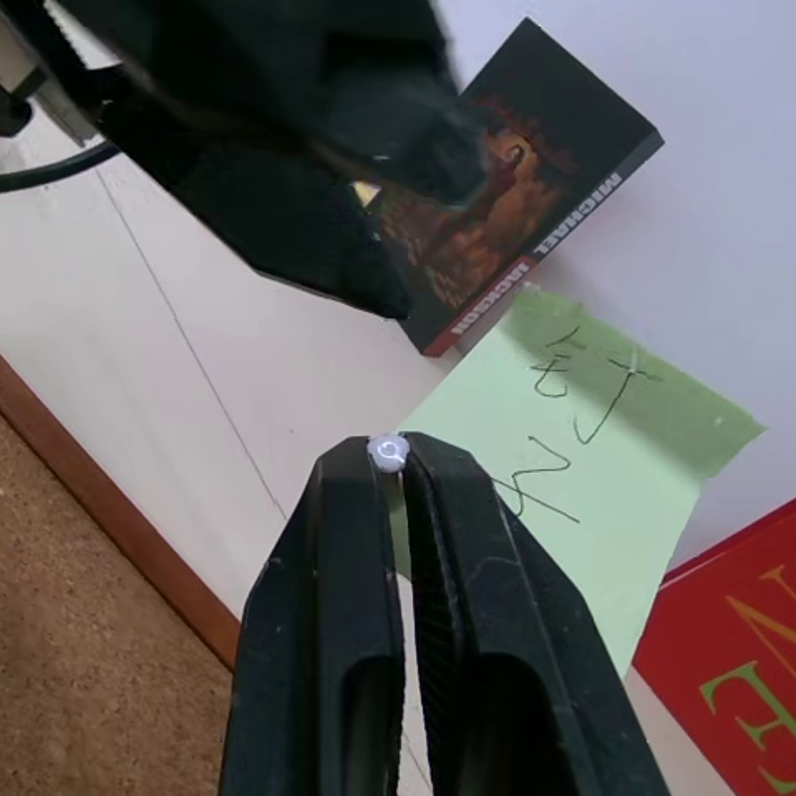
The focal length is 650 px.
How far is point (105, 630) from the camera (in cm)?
20.9
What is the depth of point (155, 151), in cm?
10.9
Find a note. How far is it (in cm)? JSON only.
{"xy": [599, 440], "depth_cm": 12.9}
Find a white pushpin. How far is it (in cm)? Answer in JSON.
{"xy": [388, 448], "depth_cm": 9.9}
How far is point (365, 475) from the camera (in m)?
0.081
